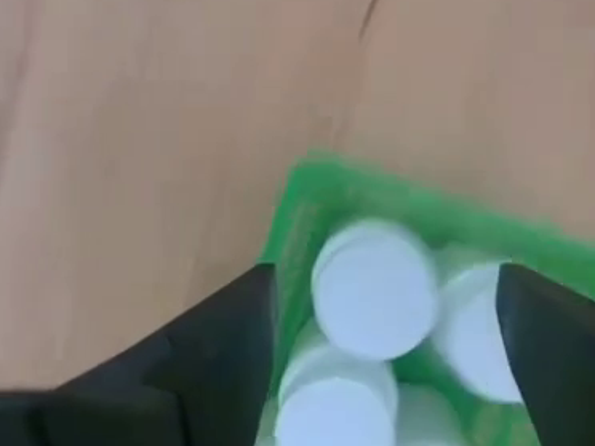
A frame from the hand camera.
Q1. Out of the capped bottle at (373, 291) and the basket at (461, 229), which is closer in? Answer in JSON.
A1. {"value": "capped bottle"}

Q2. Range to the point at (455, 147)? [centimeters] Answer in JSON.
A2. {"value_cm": 21.5}

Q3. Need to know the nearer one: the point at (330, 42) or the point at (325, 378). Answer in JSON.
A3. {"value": "point at (325, 378)"}

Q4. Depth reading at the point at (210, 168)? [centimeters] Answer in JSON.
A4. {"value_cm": 22.7}

